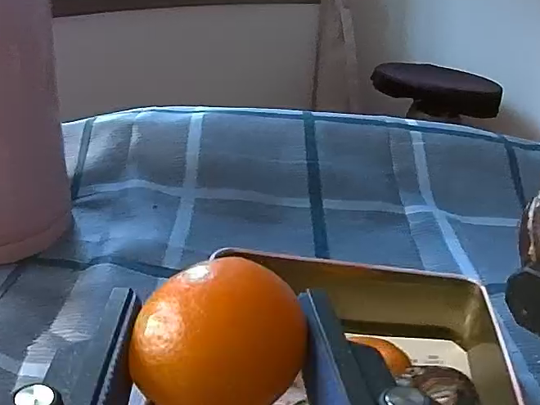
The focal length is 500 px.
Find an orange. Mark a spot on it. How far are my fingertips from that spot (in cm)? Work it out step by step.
Where the fingertips would meet: at (212, 303), depth ≈ 13.1 cm
Orange: at (219, 341), depth ≈ 9.2 cm
Forward = object depth - fingertip depth = 9.2 - 13.1 = -3.9 cm
Right of the fingertips ≈ 0.1 cm
Down from the fingertips ≈ -0.3 cm
Distance = √(forward² + right² + down²) = √((-3.9)² + 0.1² + (-0.3)²) = 3.9 cm
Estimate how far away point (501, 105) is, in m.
2.28
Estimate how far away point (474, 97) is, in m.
1.93
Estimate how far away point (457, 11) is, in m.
2.28
